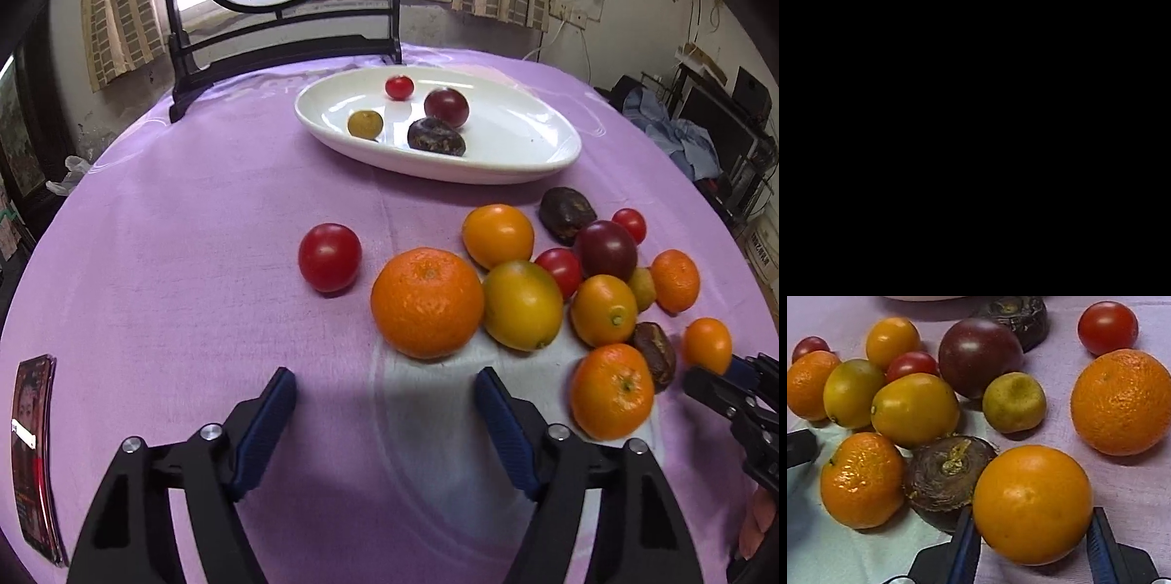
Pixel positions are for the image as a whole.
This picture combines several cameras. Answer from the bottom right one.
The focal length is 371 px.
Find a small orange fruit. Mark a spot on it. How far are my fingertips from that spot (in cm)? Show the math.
Where the fingertips would meet: at (1037, 526), depth ≈ 12.9 cm
Small orange fruit: at (1032, 503), depth ≈ 10.0 cm
Forward = object depth − fingertip depth = 10.0 − 12.9 = -2.9 cm
Right of the fingertips ≈ -0.2 cm
Down from the fingertips ≈ -1.5 cm
Total distance = √(forward² + right² + down²) = √((-2.9)² + (-0.2)² + (-1.5)²) = 3.3 cm
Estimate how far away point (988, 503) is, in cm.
10.5
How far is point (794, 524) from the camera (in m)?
0.163
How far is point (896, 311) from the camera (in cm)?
27.2
